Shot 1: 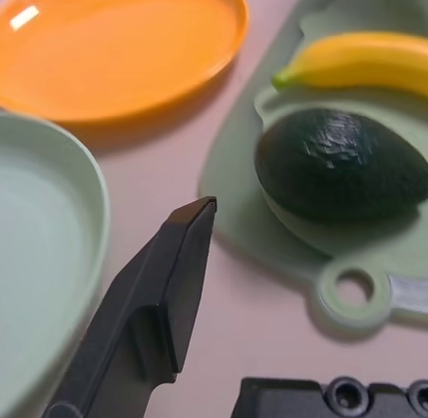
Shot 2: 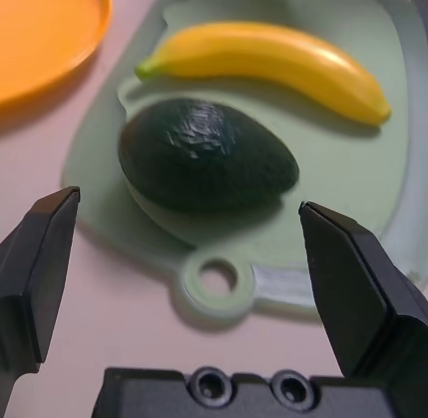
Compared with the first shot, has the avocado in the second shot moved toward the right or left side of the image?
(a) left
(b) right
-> a
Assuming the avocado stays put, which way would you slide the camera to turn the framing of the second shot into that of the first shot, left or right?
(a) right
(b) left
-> b
